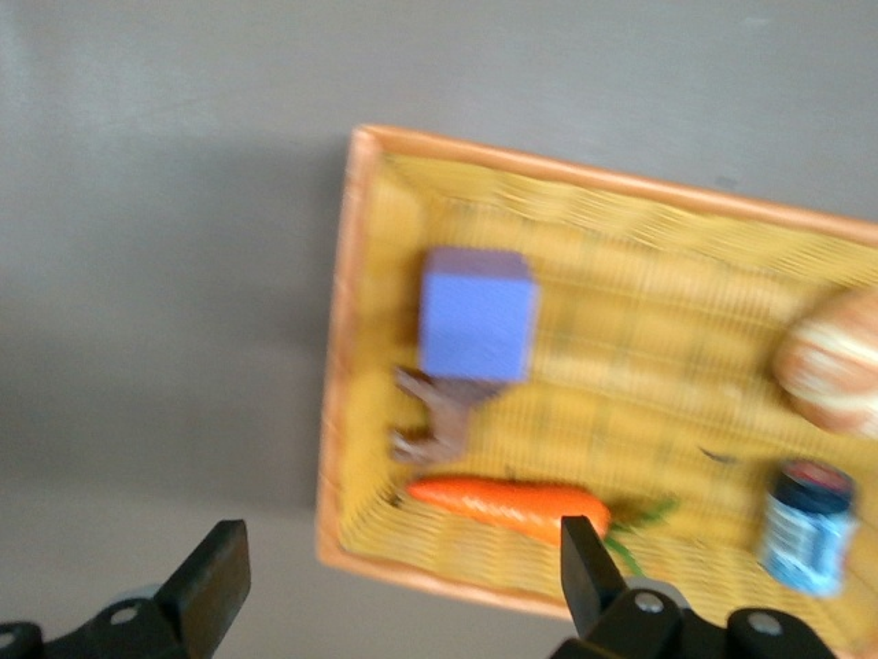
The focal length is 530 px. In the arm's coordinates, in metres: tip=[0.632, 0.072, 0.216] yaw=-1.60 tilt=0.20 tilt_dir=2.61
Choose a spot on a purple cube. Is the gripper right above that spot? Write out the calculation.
Purple cube: pixel (476, 313)
Going straight down, the gripper lands at: (445, 362)
Gap right in the picture: about 0.018 m
Gap up in the picture: about 0.029 m
Picture right, in the arm's axes = (cos(yaw), sin(yaw)) = (cos(-1.60), sin(-1.60)) = (-0.029, -1.000)
Picture up, in the arm's axes = (-sin(yaw), cos(yaw)) = (1.000, -0.029)
Move = gap right * picture right + gap up * picture up = 0.018 * (-0.029, -1.000) + 0.029 * (1.000, -0.029) = (0.028, -0.019) m
Target = tip + move = (0.632, 0.072) + (0.028, -0.019) = (0.660, 0.053) m
Length of the move = sqrt(0.028^2 + (-0.019)^2) = 0.034 m
Lined up (within 0.02 m)? 0.034 >= 0.02, so no
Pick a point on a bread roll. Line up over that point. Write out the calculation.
Bread roll: pixel (833, 360)
Going straight down, the gripper lands at: (445, 362)
Gap right in the picture: about 0.228 m
Gap up in the picture: about -0.004 m
Picture right, in the arm's axes = (cos(yaw), sin(yaw)) = (cos(-1.60), sin(-1.60)) = (-0.029, -1.000)
Picture up, in the arm's axes = (-sin(yaw), cos(yaw)) = (1.000, -0.029)
Move = gap right * picture right + gap up * picture up = 0.228 * (-0.029, -1.000) + (-0.004) * (1.000, -0.029) = (-0.011, -0.228) m
Target = tip + move = (0.632, 0.072) + (-0.011, -0.228) = (0.621, -0.156) m
Length of the move = sqrt((-0.011)^2 + (-0.228)^2) = 0.228 m
Lined up before moving (within 0.02 m)? 0.228 >= 0.02, so no
